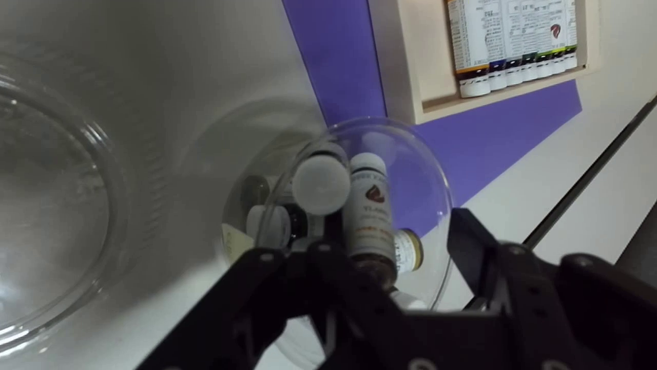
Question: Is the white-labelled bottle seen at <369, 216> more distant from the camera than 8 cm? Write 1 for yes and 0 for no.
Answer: 1

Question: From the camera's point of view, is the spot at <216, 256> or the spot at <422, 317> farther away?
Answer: The spot at <216, 256>

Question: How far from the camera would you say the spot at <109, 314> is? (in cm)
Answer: 17.9 cm

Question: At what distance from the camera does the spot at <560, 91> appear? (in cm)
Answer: 40.4 cm

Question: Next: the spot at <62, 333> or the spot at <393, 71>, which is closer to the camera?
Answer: The spot at <62, 333>

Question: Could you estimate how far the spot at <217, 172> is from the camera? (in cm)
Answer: 20.2 cm

